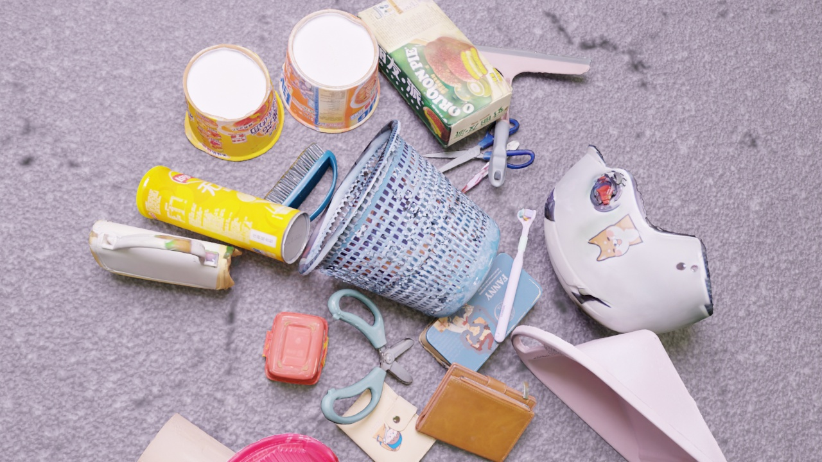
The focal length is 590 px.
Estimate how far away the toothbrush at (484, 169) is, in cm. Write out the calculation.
Opposite edges: (462, 191), (518, 140)
True size across the view ≈ 11.4 cm
Apparent size = √((518 - 462)² + (191 - 140)²) = 76 px
Distance from the camera = focal length · true size / apparent size = 590 · 11.4 / 76 = 88.5 cm
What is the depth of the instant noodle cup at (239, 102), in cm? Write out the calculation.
Opposite edges: (233, 44), (233, 160)
True size across the view ≈ 15.8 cm
Apparent size = 160 - 44 = 116 px
Distance from the camera = focal length · true size / apparent size = 590 · 15.8 / 116 = 80.4 cm
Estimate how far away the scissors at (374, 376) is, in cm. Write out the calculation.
Opposite edges: (358, 291), (348, 424)
True size across the view ≈ 17.1 cm
Apparent size = √((358 - 348)² + (424 - 291)²) = 133 px
Distance from the camera = focal length · true size / apparent size = 590 · 17.1 / 133 = 75.9 cm
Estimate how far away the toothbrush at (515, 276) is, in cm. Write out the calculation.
Opposite edges: (528, 208), (495, 340)
True size across the view ≈ 18.5 cm
Apparent size = √((528 - 495)² + (340 - 208)²) = 136 px
Distance from the camera = focal length · true size / apparent size = 590 · 18.5 / 136 = 80.3 cm
